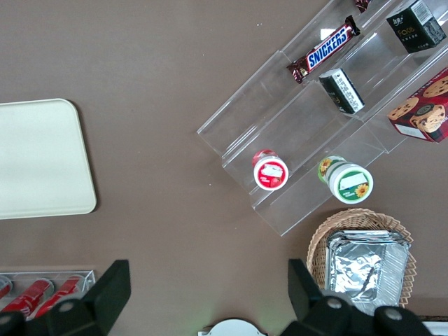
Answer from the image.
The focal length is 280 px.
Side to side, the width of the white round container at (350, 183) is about 51mm.
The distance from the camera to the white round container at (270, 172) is 393mm.
